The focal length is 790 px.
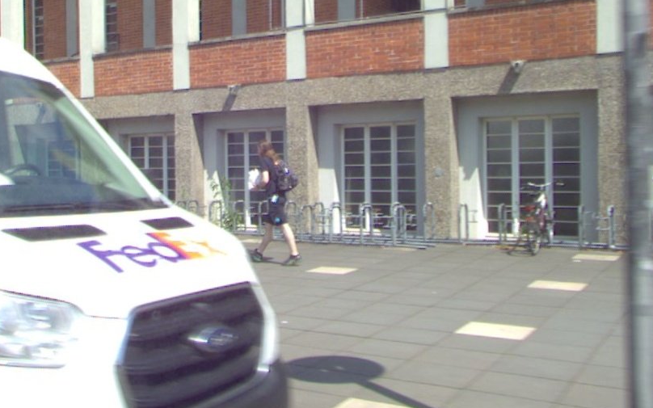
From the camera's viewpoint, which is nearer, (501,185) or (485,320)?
(485,320)

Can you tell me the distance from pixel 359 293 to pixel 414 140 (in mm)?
7380

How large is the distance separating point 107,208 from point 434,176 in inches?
493

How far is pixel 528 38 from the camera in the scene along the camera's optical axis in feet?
48.0

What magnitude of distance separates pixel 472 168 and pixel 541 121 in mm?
1454

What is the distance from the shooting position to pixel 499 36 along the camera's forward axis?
48.8 ft

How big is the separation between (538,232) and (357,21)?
7.91 meters

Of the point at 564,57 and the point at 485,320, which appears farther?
the point at 564,57

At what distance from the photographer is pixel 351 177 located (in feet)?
56.2

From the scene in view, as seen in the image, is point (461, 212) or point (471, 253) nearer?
point (471, 253)

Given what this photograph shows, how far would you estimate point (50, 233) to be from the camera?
9.30ft

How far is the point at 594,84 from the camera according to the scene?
14.3 metres

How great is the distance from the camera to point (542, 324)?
8.07 meters

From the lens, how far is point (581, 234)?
44.3 feet

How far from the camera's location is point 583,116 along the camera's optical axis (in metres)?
14.8

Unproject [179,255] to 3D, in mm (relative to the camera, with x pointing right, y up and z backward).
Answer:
(-572, -196, -3062)

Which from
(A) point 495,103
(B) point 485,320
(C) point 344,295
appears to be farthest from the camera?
(A) point 495,103

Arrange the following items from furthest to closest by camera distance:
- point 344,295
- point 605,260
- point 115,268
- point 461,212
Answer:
point 461,212, point 605,260, point 344,295, point 115,268

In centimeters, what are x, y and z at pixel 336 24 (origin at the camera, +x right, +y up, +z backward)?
(21, 409, -1897)

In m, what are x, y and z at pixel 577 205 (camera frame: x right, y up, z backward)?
(4.42, -0.01, -15.34)

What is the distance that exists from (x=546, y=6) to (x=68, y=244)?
42.9 feet

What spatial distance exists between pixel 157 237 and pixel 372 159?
14.0m

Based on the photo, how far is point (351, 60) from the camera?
16.1 m
